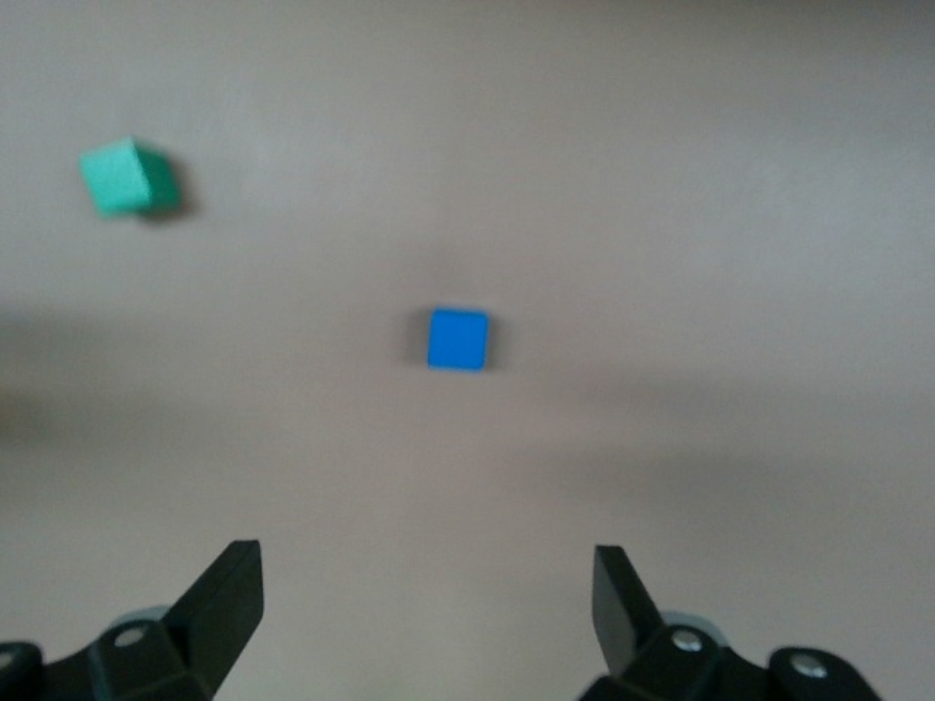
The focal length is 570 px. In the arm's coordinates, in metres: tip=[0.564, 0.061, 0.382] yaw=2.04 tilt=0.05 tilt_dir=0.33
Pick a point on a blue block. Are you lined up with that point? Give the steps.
Blue block: at (458, 338)
Spot straight below the gripper: (457, 356)
Gap right in the image ≈ 0.001 m
Gap up in the image ≈ 0.016 m
Image right, in the arm's axes = (cos(yaw), sin(yaw)) = (cos(2.04), sin(2.04)) = (-0.452, 0.892)
Image up, in the arm's axes = (-sin(yaw), cos(yaw)) = (-0.892, -0.452)
Move = gap right · image right + gap up · image up = 0.001 · (-0.452, 0.892) + 0.016 · (-0.892, -0.452) = (-0.015, -0.006) m
Target = tip + move = (0.564, 0.061) + (-0.015, -0.006) = (0.549, 0.055) m
Distance to move = √((-0.015)² + (-0.006)²) = 0.016 m
Lined up (within 0.02 m)? 0.016 < 0.02, so yes
